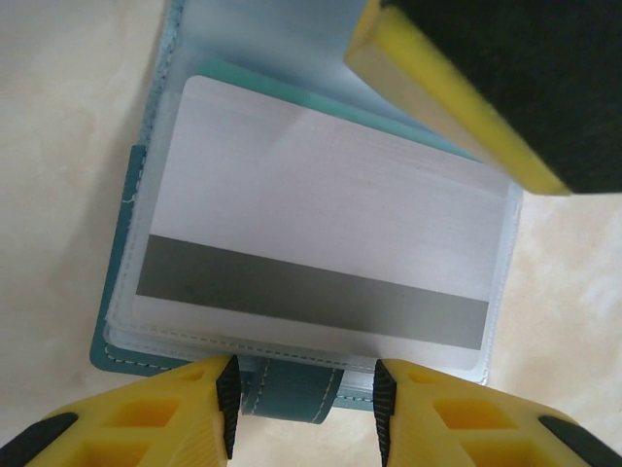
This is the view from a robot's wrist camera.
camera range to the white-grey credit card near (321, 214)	8.9 cm.
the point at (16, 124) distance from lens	8.7 cm.
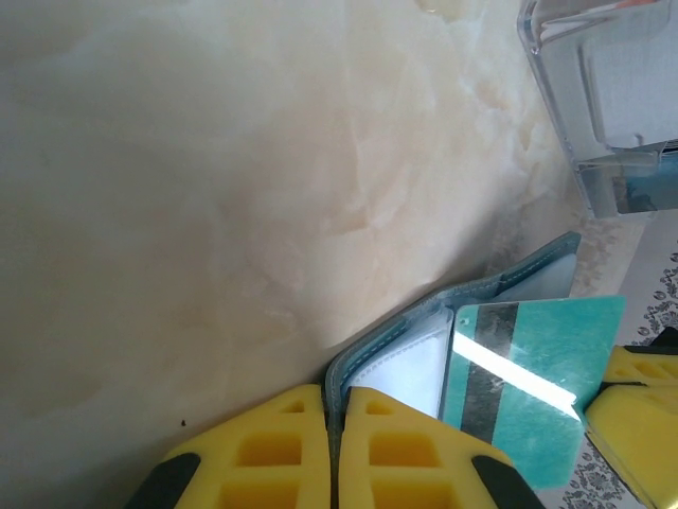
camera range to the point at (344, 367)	9.6 cm.
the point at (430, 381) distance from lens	12.5 cm.
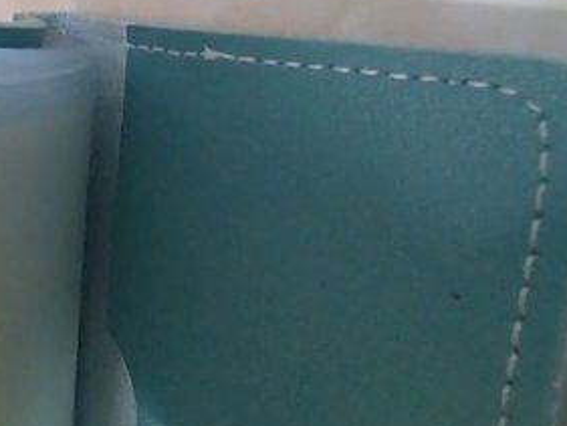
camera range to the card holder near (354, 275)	8.1 cm.
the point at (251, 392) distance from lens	9.2 cm.
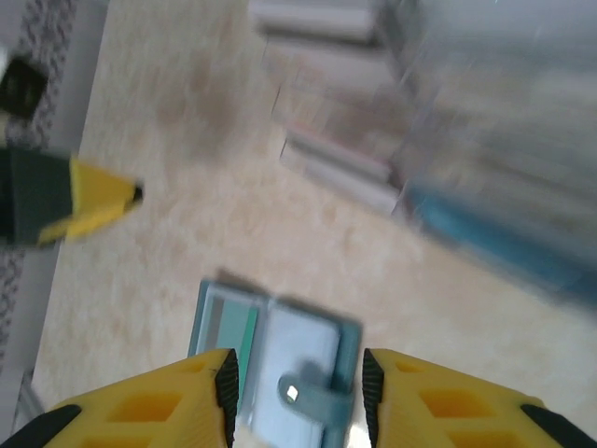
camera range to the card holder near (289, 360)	25.4 cm.
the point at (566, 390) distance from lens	16.3 cm.
